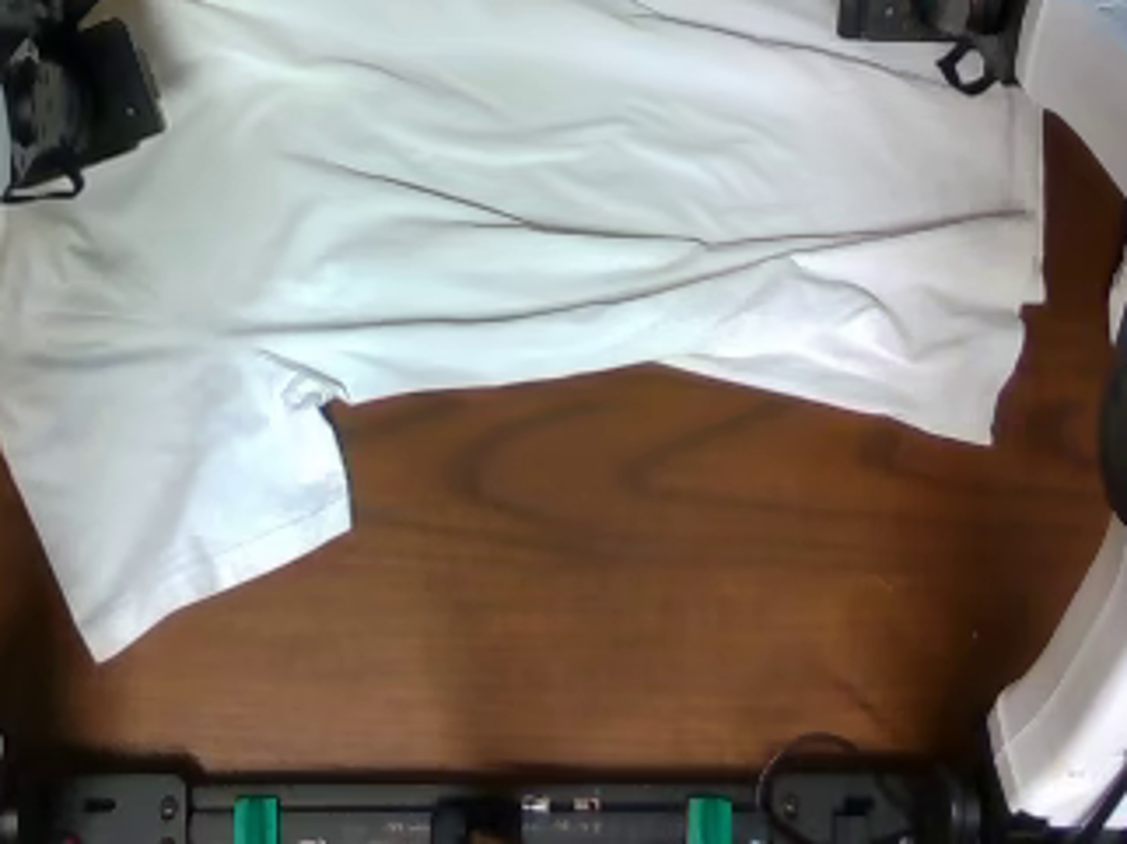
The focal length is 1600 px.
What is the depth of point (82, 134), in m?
0.821
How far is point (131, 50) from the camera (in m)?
0.841
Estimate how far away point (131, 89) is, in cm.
84.2
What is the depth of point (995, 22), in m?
0.702
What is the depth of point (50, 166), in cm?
85.1
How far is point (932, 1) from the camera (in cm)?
82.9
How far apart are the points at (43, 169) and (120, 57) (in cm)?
7.3
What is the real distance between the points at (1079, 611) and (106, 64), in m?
0.527
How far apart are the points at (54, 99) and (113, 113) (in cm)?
12.3
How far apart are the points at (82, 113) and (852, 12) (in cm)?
43.0
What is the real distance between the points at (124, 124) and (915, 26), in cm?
43.1
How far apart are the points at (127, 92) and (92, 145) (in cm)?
3.4
